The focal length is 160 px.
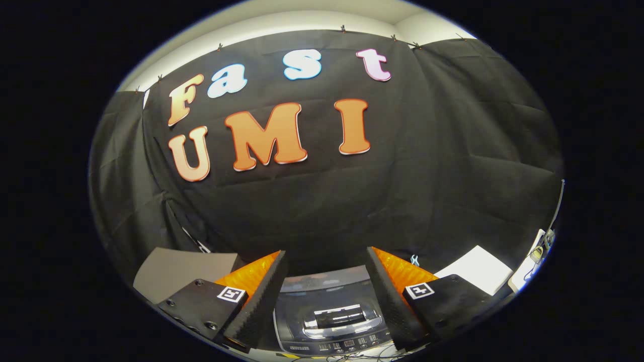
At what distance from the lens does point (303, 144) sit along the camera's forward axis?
0.734m

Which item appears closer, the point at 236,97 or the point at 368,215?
the point at 236,97

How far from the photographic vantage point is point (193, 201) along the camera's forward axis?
0.719 metres

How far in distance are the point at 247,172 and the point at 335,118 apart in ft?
1.699

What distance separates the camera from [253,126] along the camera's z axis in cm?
65.3

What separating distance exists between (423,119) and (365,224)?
827mm

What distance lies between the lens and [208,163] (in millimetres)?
658

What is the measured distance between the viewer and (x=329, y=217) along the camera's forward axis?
0.879 meters

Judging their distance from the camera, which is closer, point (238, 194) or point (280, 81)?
point (280, 81)

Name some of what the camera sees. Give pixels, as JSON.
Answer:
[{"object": "pale board", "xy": [183, 271]}, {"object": "washing machine", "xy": [329, 314]}, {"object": "white sheet", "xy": [475, 269]}]

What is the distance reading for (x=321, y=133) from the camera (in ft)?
2.411

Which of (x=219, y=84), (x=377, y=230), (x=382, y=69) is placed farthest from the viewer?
(x=377, y=230)

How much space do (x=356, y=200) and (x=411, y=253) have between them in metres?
0.774

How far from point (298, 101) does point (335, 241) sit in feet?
3.004

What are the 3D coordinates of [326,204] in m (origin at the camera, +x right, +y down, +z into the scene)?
(-0.002, 0.126, 0.851)

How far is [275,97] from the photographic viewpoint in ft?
2.070

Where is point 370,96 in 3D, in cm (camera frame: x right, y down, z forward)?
(22.9, -52.7, 71.2)

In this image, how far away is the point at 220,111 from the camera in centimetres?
58.7
